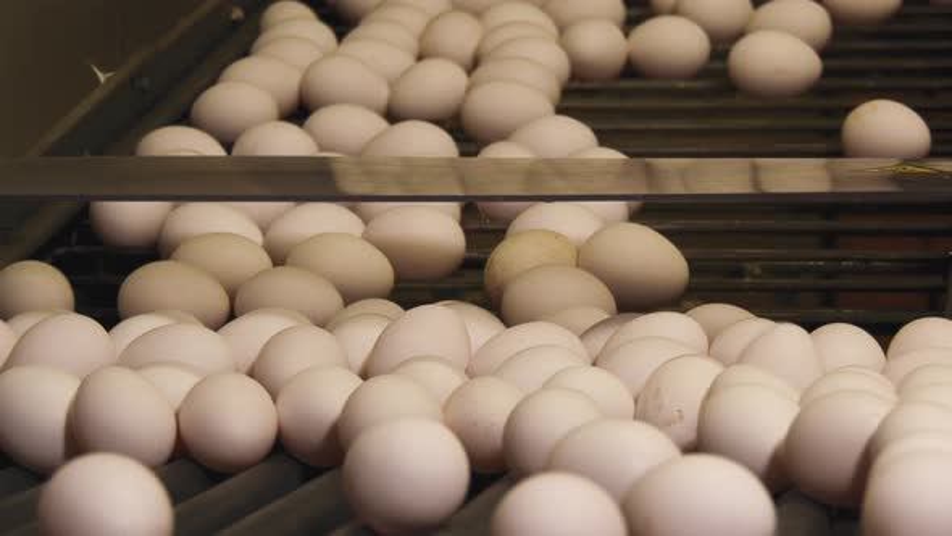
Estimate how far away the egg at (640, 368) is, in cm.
101.4
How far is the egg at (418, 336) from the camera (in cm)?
104.2
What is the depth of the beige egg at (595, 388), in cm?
97.0
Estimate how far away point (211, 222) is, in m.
1.238
